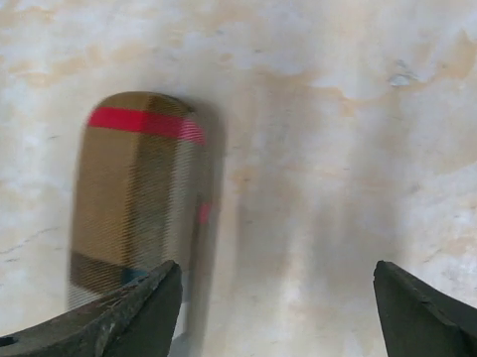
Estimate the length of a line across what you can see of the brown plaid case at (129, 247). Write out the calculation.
Real size ≈ 5.7 cm
Edges: (72, 241), (196, 256)
Apparent size = sqrt((196 - 72)^2 + (256 - 241)^2) = 125 px
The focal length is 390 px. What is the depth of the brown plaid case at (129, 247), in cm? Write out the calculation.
Distance = focal length * real size / apparent size = 390 * 5.7 / 125 = 17.8 cm
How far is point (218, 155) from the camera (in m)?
0.197
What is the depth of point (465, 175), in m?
0.175
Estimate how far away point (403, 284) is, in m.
0.117
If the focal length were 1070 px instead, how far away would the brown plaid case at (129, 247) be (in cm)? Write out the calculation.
Distance = focal length * real size / apparent size = 1070 * 5.7 / 125 = 48.8 cm
